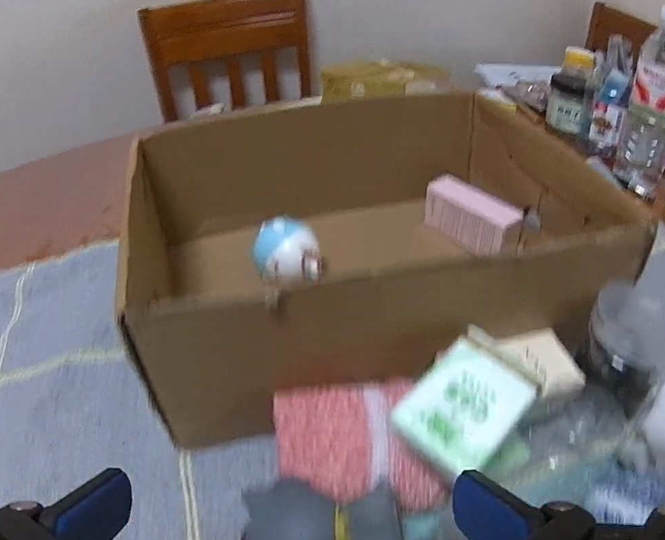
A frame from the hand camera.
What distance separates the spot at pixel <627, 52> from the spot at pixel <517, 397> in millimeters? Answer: 531
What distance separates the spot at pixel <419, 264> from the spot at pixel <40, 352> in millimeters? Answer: 281
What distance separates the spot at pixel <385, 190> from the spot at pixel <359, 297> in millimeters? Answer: 249
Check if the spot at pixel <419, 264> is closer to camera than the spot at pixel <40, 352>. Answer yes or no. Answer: yes
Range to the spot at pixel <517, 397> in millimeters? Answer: 212
